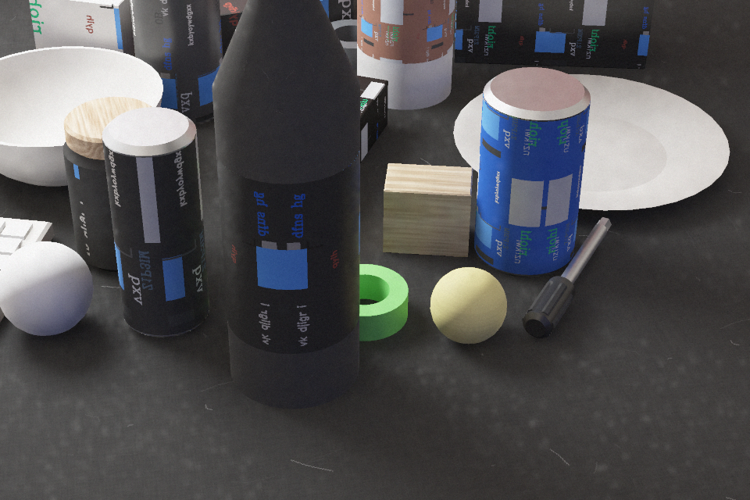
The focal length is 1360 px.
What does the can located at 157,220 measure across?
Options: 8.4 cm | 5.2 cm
5.2 cm
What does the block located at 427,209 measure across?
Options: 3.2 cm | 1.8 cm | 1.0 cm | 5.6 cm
5.6 cm
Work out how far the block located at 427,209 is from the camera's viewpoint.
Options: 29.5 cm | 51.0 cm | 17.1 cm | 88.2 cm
88.2 cm
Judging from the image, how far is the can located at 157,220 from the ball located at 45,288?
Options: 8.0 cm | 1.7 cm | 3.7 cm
8.0 cm
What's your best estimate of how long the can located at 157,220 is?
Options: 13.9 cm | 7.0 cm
13.9 cm
